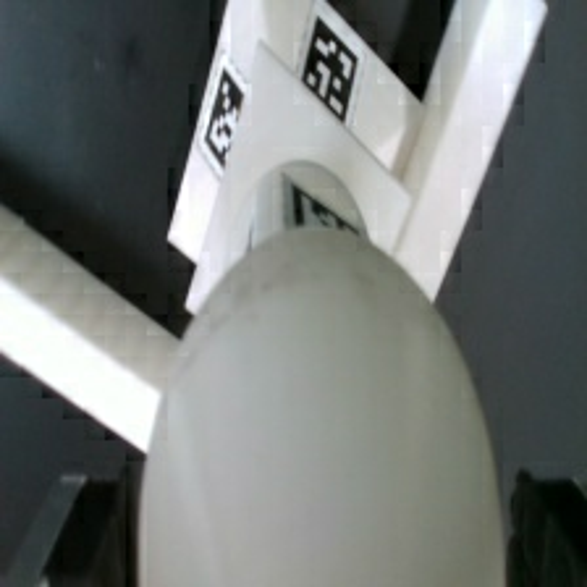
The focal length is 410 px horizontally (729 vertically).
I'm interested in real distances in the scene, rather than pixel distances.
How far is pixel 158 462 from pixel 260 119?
76 mm

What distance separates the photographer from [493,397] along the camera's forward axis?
222 mm

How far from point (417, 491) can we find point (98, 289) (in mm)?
173

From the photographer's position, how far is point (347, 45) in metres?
0.170

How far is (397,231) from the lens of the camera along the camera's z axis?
0.446ft

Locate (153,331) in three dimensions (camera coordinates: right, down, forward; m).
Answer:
(-0.069, 0.011, 0.197)

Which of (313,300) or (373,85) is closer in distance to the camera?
(313,300)

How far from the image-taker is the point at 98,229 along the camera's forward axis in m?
0.194

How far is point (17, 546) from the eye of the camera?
234mm

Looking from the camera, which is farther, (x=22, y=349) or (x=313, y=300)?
(x=22, y=349)

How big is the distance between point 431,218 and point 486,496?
109 mm

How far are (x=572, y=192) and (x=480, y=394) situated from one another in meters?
0.070

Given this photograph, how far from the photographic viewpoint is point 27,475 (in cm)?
22.3

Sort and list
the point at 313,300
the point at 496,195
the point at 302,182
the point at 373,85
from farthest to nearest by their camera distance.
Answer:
the point at 496,195
the point at 373,85
the point at 302,182
the point at 313,300

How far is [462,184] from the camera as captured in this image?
162 mm

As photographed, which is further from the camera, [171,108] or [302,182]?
[171,108]

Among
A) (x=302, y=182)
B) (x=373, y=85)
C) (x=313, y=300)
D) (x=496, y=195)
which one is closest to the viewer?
(x=313, y=300)

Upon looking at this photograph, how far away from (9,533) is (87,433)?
0.064 m

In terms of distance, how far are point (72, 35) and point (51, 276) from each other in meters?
0.058

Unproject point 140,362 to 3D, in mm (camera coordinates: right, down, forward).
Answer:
(-69, 18, 182)

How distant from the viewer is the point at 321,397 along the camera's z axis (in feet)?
0.178

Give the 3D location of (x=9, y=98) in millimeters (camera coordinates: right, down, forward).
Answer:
(-125, -46, 179)

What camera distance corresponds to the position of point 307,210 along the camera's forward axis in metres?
0.100
